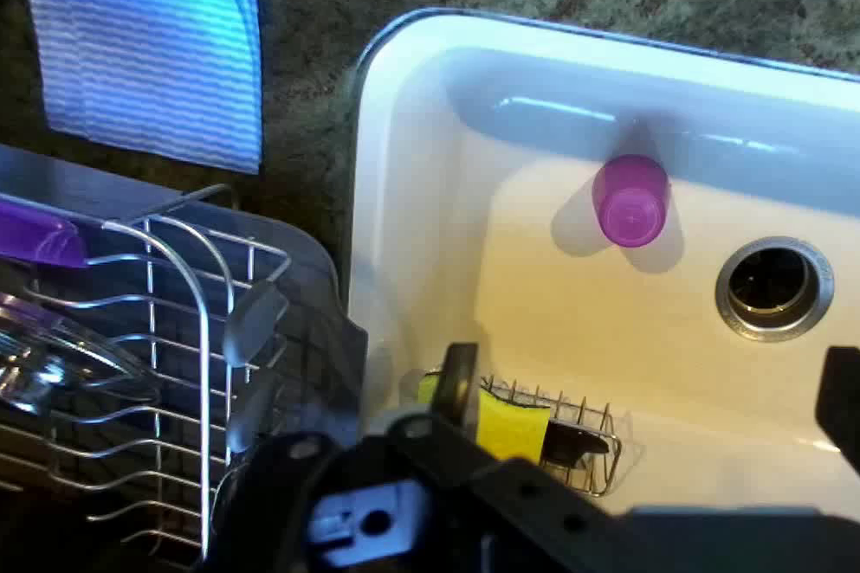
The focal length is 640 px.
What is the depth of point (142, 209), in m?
0.362
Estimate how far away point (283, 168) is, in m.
0.436
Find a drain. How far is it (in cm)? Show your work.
Location: (774, 287)
Opposite edges: (716, 289), (832, 289)
Span in the image = 832 − 716 = 116 px
Real span ≈ 11.1 cm
Depth = focal length × real span ÷ span in the image = 640 × 11.1 ÷ 116 = 61.2 cm
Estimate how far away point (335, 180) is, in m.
0.434
